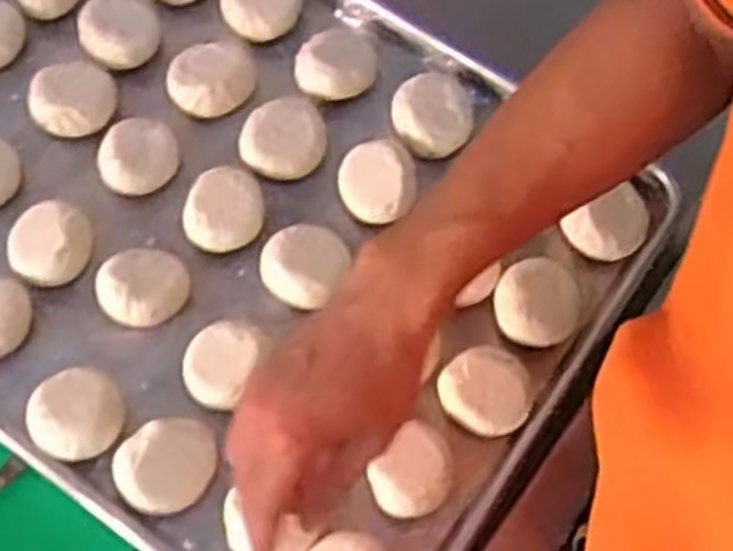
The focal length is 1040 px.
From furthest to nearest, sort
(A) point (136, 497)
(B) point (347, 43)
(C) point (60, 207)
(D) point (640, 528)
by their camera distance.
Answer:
(B) point (347, 43) > (C) point (60, 207) > (A) point (136, 497) > (D) point (640, 528)

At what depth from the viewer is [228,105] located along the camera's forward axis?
29.50 inches

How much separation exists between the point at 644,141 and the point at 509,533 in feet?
0.804

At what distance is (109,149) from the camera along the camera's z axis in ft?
2.333

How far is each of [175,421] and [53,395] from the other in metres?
0.075

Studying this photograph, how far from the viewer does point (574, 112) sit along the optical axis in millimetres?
521

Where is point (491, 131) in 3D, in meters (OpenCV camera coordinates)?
(0.064, -0.073, 0.530)

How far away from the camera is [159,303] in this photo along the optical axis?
665mm

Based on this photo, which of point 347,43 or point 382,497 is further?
point 347,43

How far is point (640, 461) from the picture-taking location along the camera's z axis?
0.436 metres

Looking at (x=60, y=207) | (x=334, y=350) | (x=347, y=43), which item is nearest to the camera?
(x=334, y=350)

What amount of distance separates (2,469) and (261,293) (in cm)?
21.0

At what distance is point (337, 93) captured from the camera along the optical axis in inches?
29.40

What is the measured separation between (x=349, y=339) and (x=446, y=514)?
18.7cm

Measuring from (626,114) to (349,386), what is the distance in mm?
196

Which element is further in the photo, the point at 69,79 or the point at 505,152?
the point at 69,79

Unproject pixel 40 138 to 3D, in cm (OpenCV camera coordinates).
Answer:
(-23.5, -9.9, 74.5)

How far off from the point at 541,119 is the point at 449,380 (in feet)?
0.644

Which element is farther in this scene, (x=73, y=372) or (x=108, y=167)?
(x=108, y=167)

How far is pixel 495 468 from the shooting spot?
25.37 inches

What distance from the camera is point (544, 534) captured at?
621mm

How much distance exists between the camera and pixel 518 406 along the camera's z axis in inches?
25.49

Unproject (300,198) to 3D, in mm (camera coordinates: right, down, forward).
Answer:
(-47, -55, 744)
